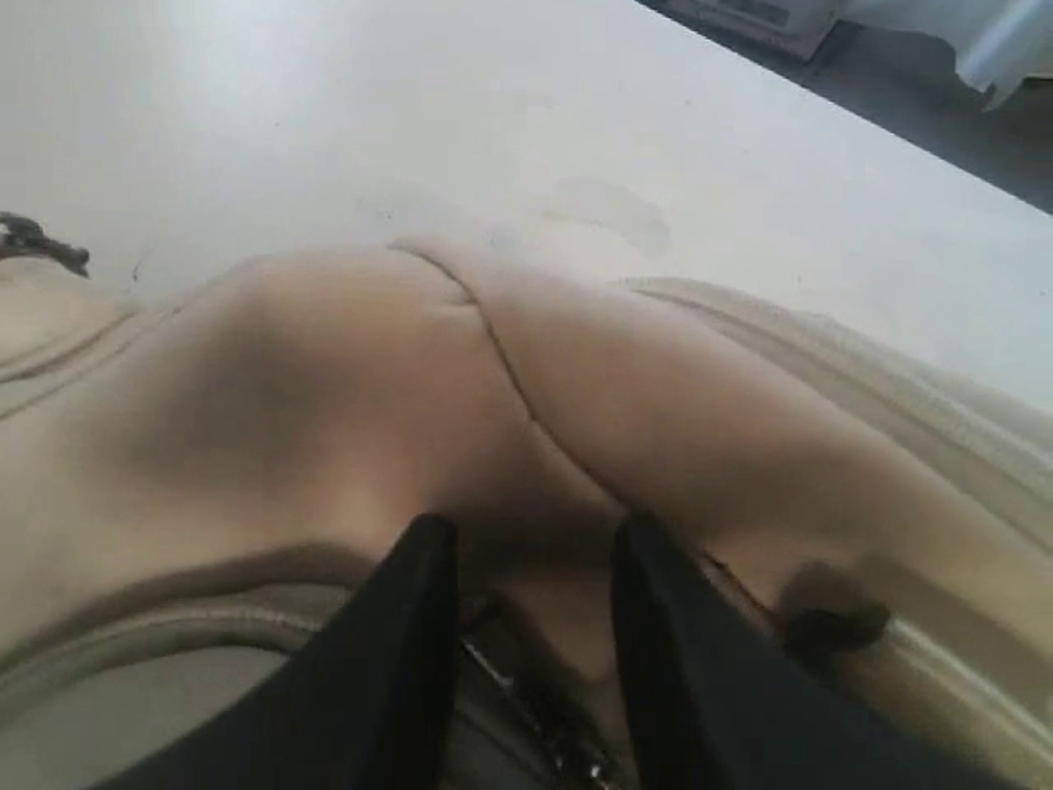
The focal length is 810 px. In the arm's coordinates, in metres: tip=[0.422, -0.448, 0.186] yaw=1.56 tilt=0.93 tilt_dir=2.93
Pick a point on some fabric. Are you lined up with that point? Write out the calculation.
Fabric: pixel (530, 530)
Spot straight below the gripper: (527, 583)
Gap right in the picture ≈ -0.001 m
Gap up in the picture ≈ 0.007 m
Picture right, in the arm's axes = (cos(yaw), sin(yaw)) = (cos(1.56), sin(1.56)) = (0.011, 1.000)
Picture up, in the arm's axes = (-sin(yaw), cos(yaw)) = (-1.000, 0.011)
Move = gap right * picture right + gap up * picture up = -0.001 * (0.011, 1.000) + 0.007 * (-1.000, 0.011) = (-0.007, -0.001) m
New position = tip + move = (0.422, -0.448) + (-0.007, -0.001) = (0.415, -0.449) m
Length of the move = sqrt((-0.007)^2 + (-0.001)^2) = 0.007 m
Lined up (within 0.02 m)? 0.007 < 0.02, so yes
